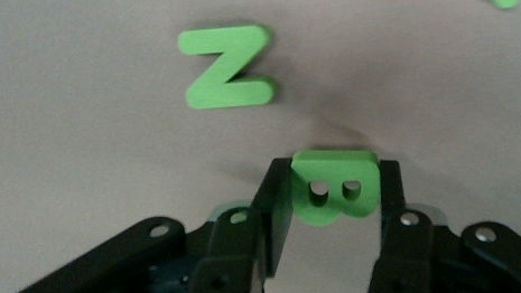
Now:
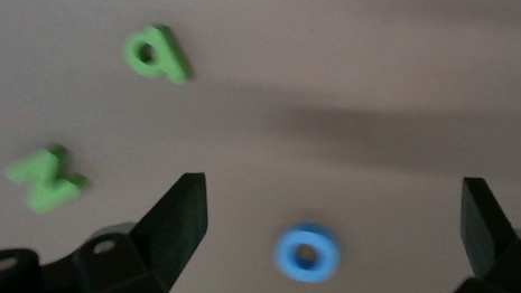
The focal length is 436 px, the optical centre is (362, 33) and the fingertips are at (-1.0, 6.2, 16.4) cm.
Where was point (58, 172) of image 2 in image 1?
[251, 63]
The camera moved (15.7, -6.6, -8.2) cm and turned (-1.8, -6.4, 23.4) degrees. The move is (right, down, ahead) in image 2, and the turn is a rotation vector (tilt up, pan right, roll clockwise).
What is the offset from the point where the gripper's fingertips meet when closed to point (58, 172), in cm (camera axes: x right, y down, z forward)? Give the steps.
Match in image 1: (251, 63)
Lens distortion: small
With the camera's turn undone = (251, 63) rotated by (1.8, 6.4, -23.4) degrees = (318, 80)
Parallax in x = 318 - 58 = 260 px
Pixels from centre = 318 - 362 = -44 px
Depth = (focal length · move right - pixels from centre · move ahead) / parallax = (436 · 15.7 - (-44) · (-8.2)) / 260 = (6845.2 - 360.8) / 260 = 6484.4 / 260 = 24.9 cm
Right of the camera ≈ -17.5 cm
Down from the camera ≈ 8.1 cm
From the fingertips = (right, down, depth) - fingertips = (-17.5, 8.1, 24.9) - (-1.0, 6.2, 16.4) = (-16.5, 1.9, 8.5) cm
Would the fingertips close on that exact spot? no
